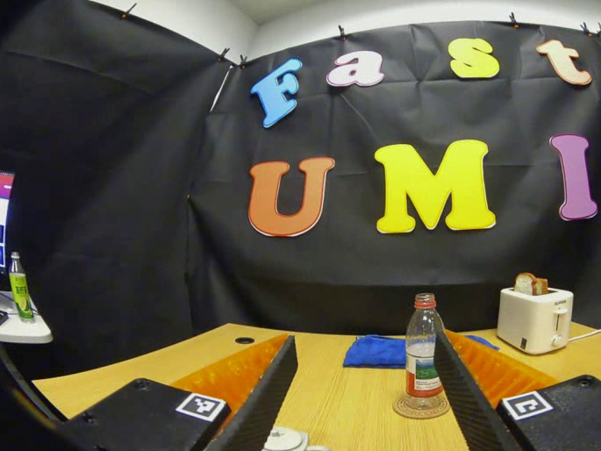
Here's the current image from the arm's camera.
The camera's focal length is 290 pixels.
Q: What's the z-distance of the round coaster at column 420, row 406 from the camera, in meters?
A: Approximately 0.306m.
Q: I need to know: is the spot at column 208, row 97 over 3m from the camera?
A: No.
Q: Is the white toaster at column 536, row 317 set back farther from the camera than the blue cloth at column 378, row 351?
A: No.
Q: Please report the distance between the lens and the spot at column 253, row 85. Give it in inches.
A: Roughly 41.6in from the viewpoint.
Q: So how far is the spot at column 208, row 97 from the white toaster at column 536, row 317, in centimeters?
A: They're about 141.3cm apart.
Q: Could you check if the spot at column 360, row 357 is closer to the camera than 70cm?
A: Yes.
